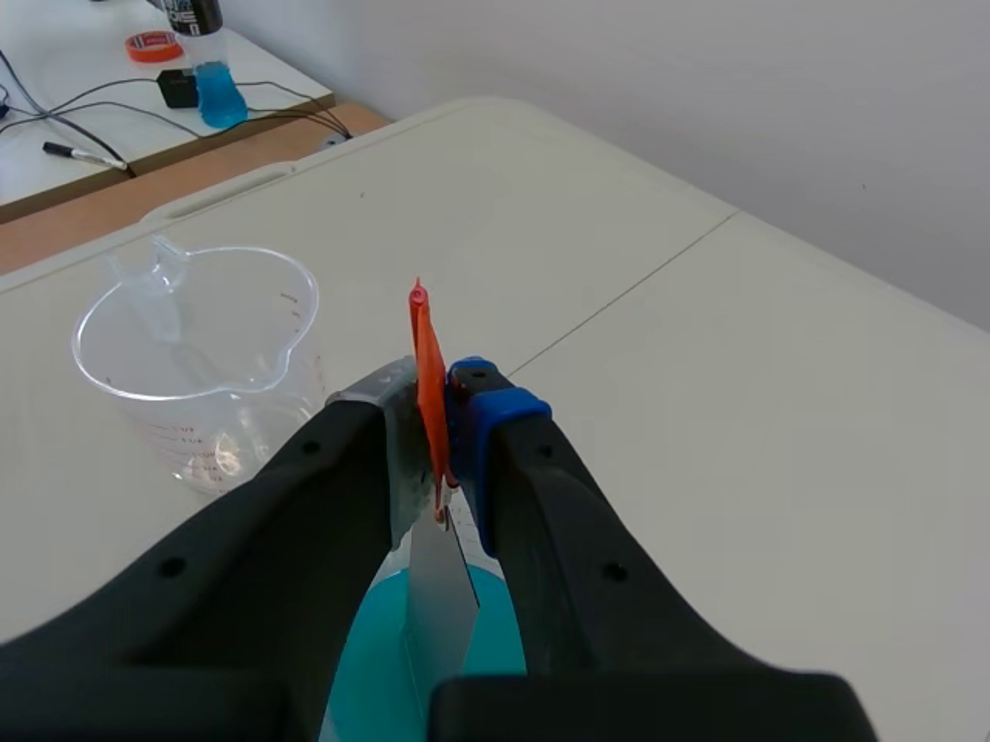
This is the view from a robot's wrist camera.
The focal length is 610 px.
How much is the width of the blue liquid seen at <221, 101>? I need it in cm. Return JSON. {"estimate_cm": 6.0}
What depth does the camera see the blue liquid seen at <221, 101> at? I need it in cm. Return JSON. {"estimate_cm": 90.6}
